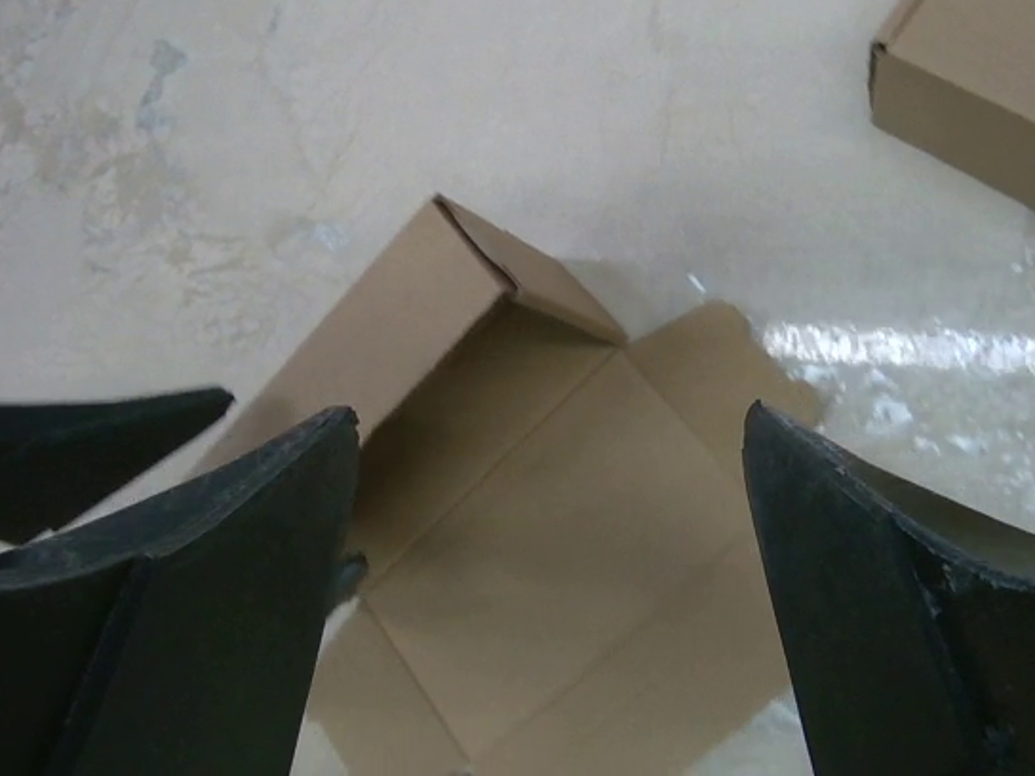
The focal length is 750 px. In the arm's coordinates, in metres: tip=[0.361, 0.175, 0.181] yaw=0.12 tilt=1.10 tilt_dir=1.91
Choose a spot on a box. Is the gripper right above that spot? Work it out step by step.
Box: at (566, 619)
Where the gripper would land: (714, 443)
Error right in the image ≈ -0.066 m
Error up in the image ≈ -0.072 m
Image right, in the arm's axes = (cos(yaw), sin(yaw)) = (cos(0.12), sin(0.12)) = (0.993, 0.120)
Image up, in the arm's axes = (-sin(yaw), cos(yaw)) = (-0.120, 0.993)
Move = error right · image right + error up · image up = -0.066 · (0.993, 0.120) + (-0.072) · (-0.120, 0.993) = (-0.057, -0.079) m
Goal = tip + move = (0.361, 0.175) + (-0.057, -0.079) = (0.304, 0.096) m
Distance to move = √((-0.057)² + (-0.079)²) = 0.097 m
Lined up (within 0.02 m)? 0.097 ≥ 0.02, so no
